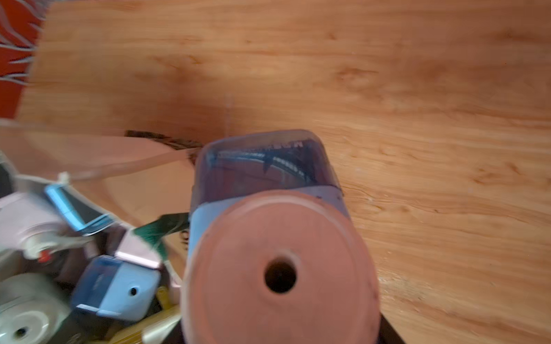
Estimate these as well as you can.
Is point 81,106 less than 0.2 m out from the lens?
No
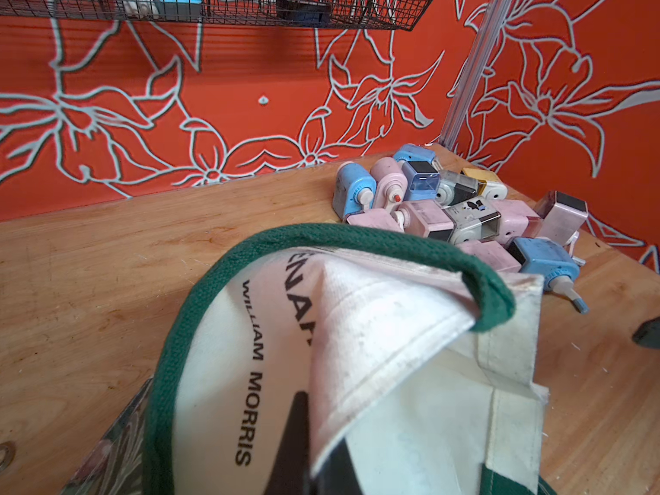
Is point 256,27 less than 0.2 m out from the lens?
No
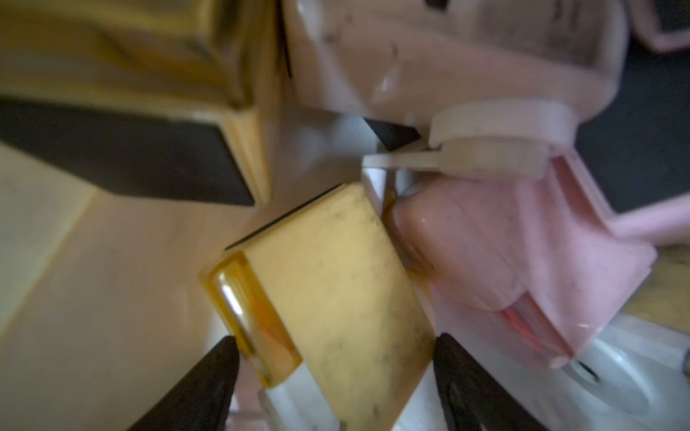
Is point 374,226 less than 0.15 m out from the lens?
Yes
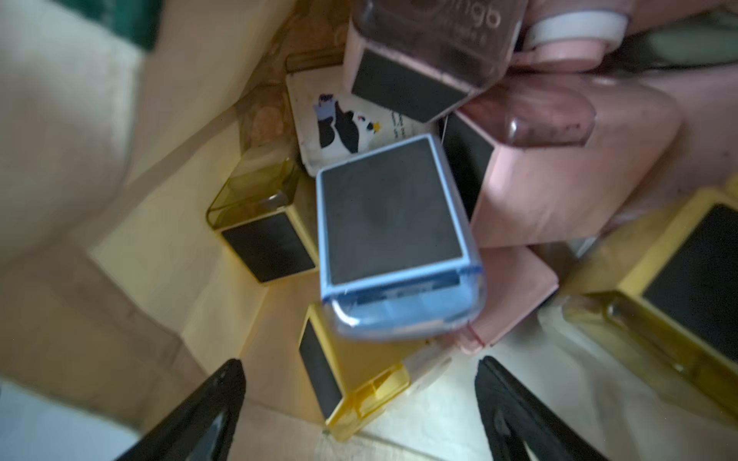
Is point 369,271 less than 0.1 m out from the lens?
Yes
